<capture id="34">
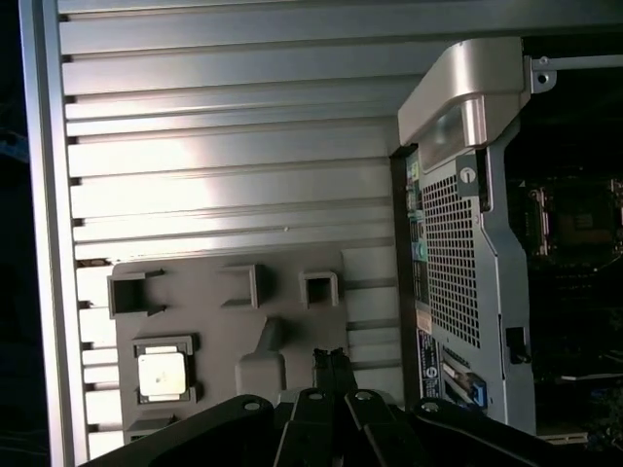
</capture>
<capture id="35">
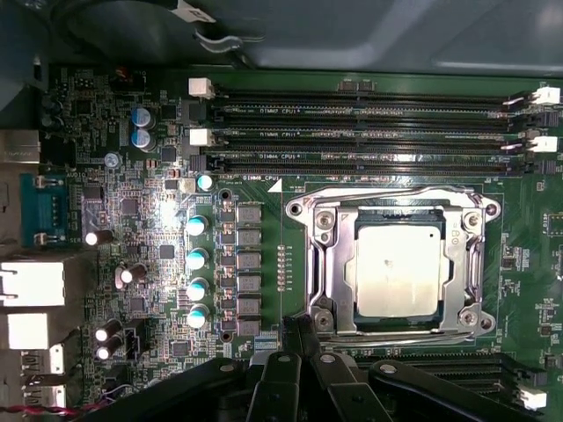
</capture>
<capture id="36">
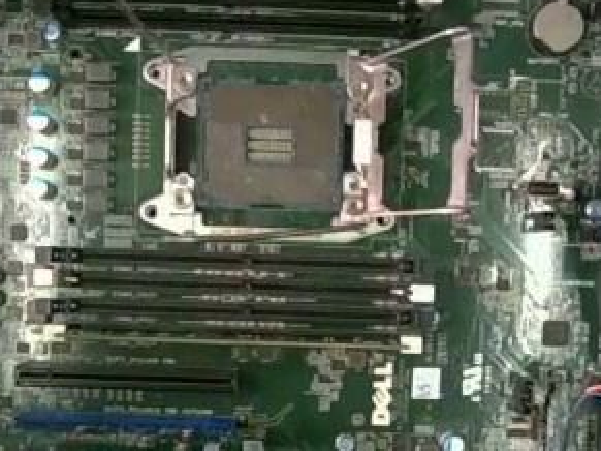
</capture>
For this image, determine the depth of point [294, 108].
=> Estimated at 33.8 centimetres.
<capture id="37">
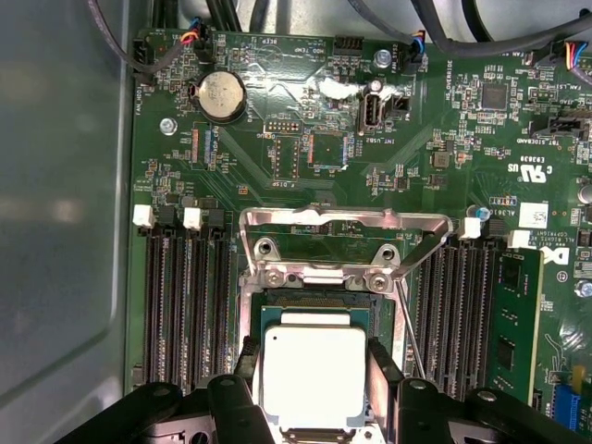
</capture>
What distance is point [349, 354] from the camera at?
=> I'd estimate 14.7 centimetres.
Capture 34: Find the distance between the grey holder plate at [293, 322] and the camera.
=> Maybe 36.8 centimetres.
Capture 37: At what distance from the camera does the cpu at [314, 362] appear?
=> Somewhere near 14.8 centimetres.
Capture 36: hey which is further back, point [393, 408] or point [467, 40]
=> Point [393, 408], it's more distant.
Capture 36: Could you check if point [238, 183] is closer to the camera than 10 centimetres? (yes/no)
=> No
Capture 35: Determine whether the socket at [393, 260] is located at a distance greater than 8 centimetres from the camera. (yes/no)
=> Yes
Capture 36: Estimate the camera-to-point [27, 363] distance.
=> It's roughly 32.7 centimetres from the lens.
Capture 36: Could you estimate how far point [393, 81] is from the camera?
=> Approximately 34.4 centimetres.
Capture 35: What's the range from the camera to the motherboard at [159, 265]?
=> Approximately 16.2 centimetres.
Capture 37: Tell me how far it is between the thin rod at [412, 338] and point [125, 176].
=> Around 15.0 centimetres.
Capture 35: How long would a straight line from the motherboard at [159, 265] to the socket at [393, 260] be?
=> approx 10.8 centimetres
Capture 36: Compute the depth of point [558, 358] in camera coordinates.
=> 34.2 centimetres from the camera.
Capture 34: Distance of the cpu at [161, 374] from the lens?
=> Close to 34.8 centimetres.
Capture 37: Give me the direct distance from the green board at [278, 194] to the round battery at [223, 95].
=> 5.0 centimetres or so.
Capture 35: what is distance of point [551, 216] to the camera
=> Depth: 17.1 centimetres.
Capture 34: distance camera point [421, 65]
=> Maybe 37.5 centimetres.
